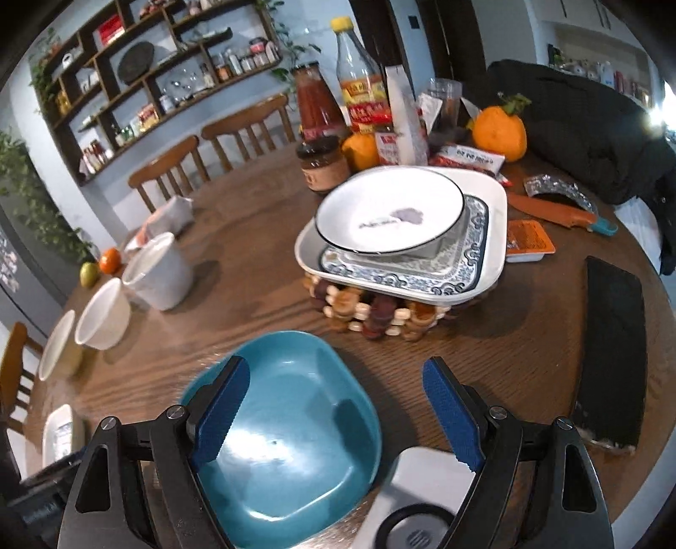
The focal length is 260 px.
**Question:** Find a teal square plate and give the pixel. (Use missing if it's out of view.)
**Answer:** [295, 443]

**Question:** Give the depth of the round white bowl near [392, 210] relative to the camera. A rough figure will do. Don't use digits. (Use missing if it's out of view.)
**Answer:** Two hundred eight millimetres

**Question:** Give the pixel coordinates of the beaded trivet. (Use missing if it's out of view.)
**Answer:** [372, 317]

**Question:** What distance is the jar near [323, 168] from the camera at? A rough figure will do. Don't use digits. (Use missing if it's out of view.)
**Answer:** Two hundred ninety-five millimetres

